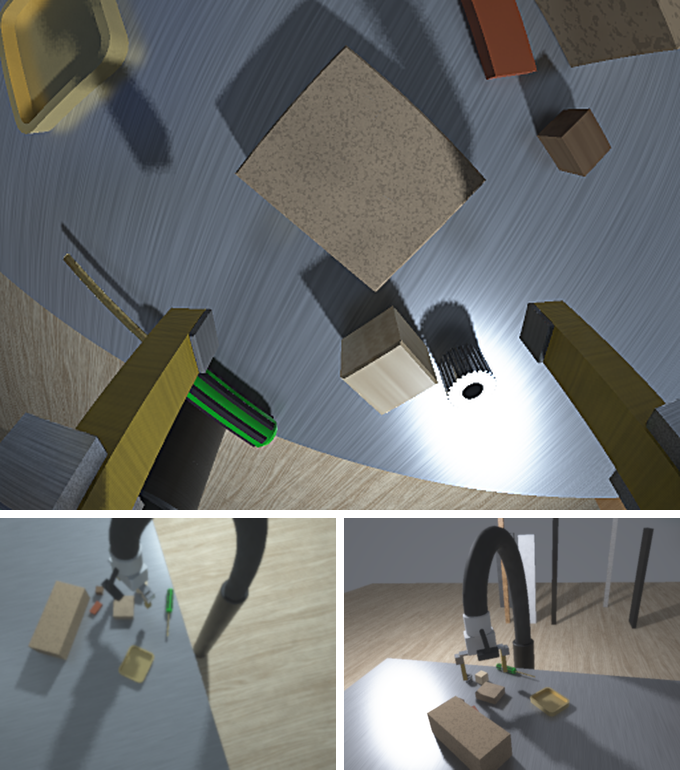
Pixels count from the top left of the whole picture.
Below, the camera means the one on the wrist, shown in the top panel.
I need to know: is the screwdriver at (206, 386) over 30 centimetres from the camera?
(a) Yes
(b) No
b
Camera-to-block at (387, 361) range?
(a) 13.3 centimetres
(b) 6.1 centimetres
a
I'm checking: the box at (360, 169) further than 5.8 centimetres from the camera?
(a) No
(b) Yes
b
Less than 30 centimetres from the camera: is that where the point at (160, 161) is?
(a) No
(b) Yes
b
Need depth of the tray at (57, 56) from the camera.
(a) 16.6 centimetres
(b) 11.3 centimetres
b
